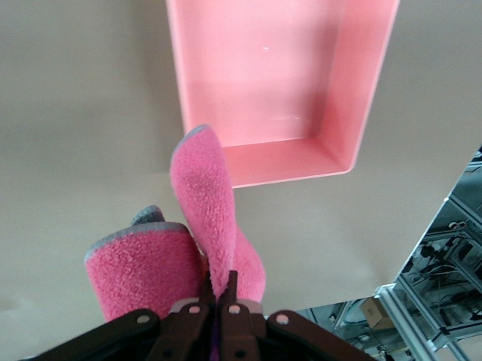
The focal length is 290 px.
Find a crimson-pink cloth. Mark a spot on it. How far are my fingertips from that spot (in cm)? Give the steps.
Where the fingertips would meet: pixel (223, 287), depth ≈ 16.4 cm
Crimson-pink cloth: pixel (199, 176), depth ≈ 16.2 cm
Forward = object depth - fingertip depth = 16.2 - 16.4 = -0.2 cm
Right of the fingertips ≈ -1.3 cm
Down from the fingertips ≈ -6.3 cm
Distance = √(forward² + right² + down²) = √((-0.2)² + (-1.3)² + (-6.3)²) = 6.4 cm
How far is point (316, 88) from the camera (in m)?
0.462
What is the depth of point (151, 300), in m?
0.144
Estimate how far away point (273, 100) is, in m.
0.459
